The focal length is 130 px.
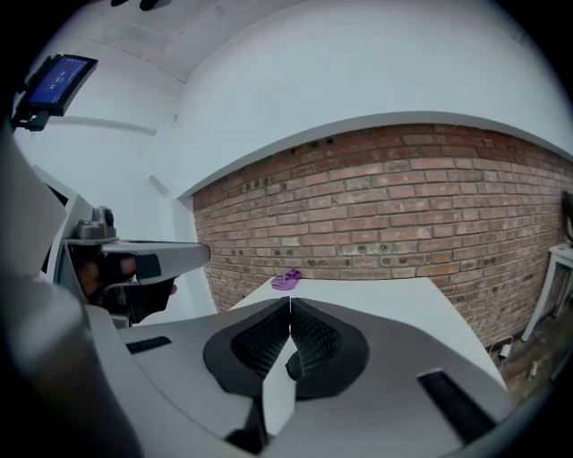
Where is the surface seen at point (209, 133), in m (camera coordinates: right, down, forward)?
(-0.524, -0.643, 0.704)

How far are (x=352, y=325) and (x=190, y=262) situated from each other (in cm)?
13.7

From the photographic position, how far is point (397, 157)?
0.450 metres

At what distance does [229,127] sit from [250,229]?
2.052 ft

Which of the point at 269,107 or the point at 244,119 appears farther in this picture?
the point at 244,119

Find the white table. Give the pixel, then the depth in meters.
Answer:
(385, 296), 0.422 meters

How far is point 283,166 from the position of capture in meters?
0.679

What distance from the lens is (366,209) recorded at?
0.537 meters

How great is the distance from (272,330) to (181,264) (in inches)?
3.69

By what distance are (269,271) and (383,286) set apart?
0.613 meters

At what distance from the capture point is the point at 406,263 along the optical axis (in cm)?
47.9

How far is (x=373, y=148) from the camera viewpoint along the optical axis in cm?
48.6

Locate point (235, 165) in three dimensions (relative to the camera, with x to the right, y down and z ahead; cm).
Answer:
(-30.1, -37.2, 68.9)

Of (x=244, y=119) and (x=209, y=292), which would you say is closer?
(x=244, y=119)

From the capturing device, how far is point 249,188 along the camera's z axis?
791 millimetres

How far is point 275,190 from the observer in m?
0.715

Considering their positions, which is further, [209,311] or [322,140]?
[209,311]

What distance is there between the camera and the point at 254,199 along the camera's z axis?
30.80 inches
